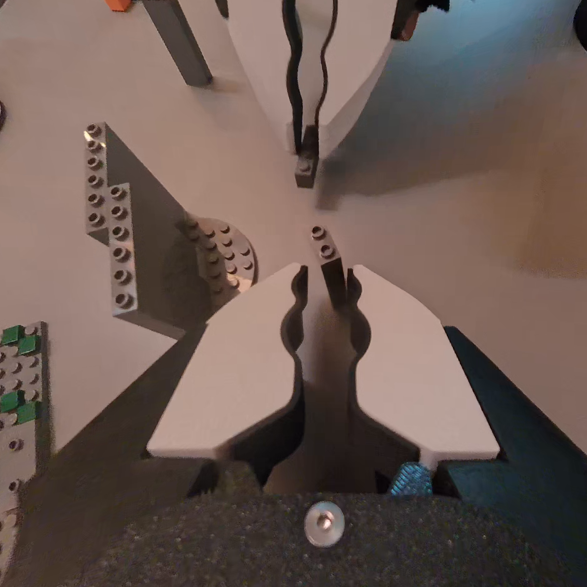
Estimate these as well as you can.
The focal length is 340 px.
Measured from the camera, the farther of the surface at (527, 182) and the surface at (513, 495) is the surface at (527, 182).
Between the surface at (513, 495) and the surface at (478, 175), the distance is 160 mm.
The surface at (478, 175) is at a depth of 165 mm.
